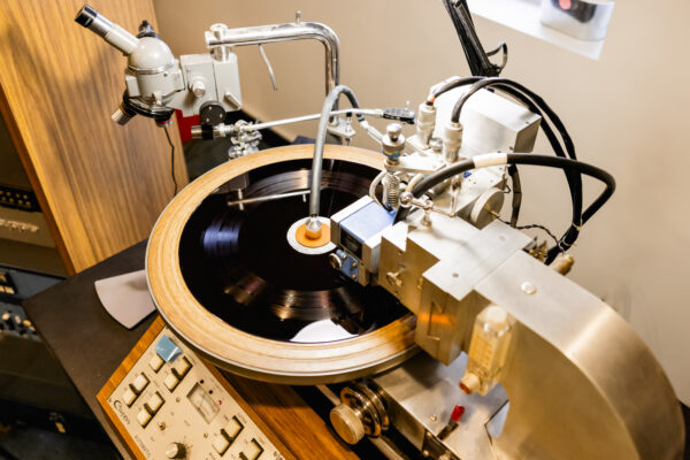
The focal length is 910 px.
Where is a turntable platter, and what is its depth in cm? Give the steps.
Location: (269, 276)
Edges: (182, 191), (380, 370)
Size in pixels = sqrt((380 - 182)^2 + (370 - 191)^2) = 267 px
Physical size: about 38.3 cm
Depth = focal length * physical size / size in pixels = 910 * 38.3 / 267 = 130.5 cm
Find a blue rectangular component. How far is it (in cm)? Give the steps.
Location: (367, 222)
Edges: (340, 231), (393, 212)
Size in pixels = sqrt((393 - 340)^2 + (231 - 212)^2) = 56 px
Physical size: about 7.6 cm
Depth = focal length * physical size / size in pixels = 910 * 7.6 / 56 = 123.5 cm
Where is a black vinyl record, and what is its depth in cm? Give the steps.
Location: (271, 267)
Edges: (198, 209), (384, 324)
Size in pixels = sqrt((384 - 198)^2 + (324 - 209)^2) = 219 px
Physical size: about 32.3 cm
Depth = focal length * physical size / size in pixels = 910 * 32.3 / 219 = 134.2 cm
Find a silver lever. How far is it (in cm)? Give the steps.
Location: (268, 67)
Edges: (259, 44), (277, 90)
Size in pixels = sqrt((277 - 259)^2 + (90 - 44)^2) = 49 px
Physical size: about 7.9 cm
Depth = focal length * physical size / size in pixels = 910 * 7.9 / 49 = 146.7 cm
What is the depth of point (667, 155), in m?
1.481
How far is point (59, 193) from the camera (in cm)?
170.3
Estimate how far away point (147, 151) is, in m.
1.900
